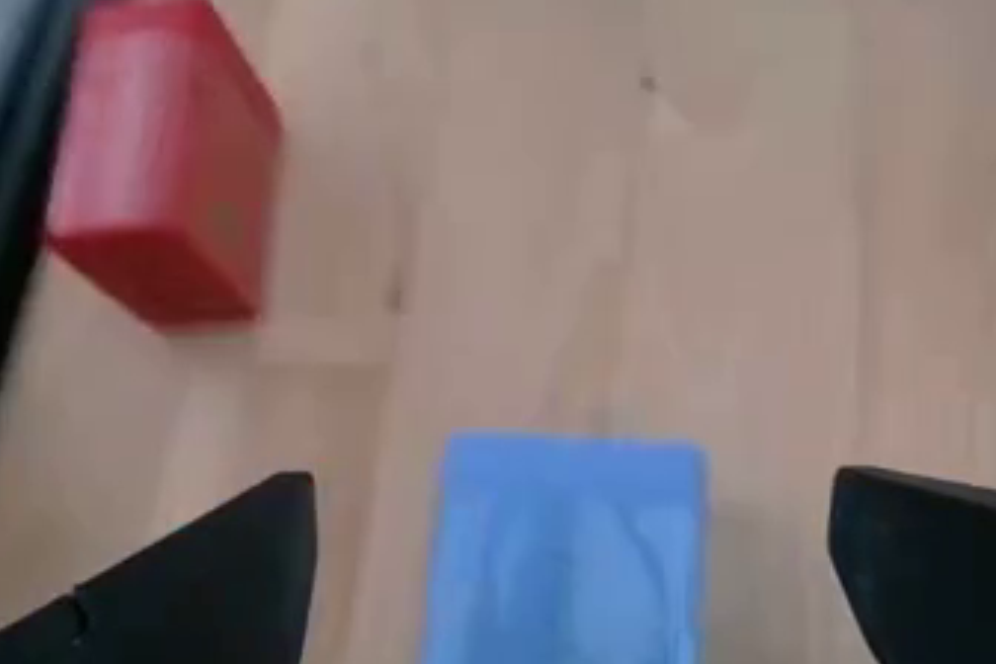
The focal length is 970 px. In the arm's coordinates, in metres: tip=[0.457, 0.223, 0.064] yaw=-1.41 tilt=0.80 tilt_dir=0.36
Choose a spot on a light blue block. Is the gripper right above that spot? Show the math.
Light blue block: pixel (558, 609)
Going straight down, the gripper lands at: (623, 588)
Gap right in the picture: about -0.011 m
Gap up in the picture: about -0.002 m
Picture right, in the arm's axes = (cos(yaw), sin(yaw)) = (cos(-1.41), sin(-1.41)) = (0.160, -0.987)
Picture up, in the arm's axes = (-sin(yaw), cos(yaw)) = (0.987, 0.160)
Move = gap right * picture right + gap up * picture up = -0.011 * (0.160, -0.987) + (-0.002) * (0.987, 0.160) = (-0.004, 0.011) m
Target = tip + move = (0.457, 0.223) + (-0.004, 0.011) = (0.453, 0.234) m
Distance to move = sqrt((-0.004)^2 + 0.011^2) = 0.012 m
Lined up (within 0.02 m)? 0.012 < 0.02, so yes
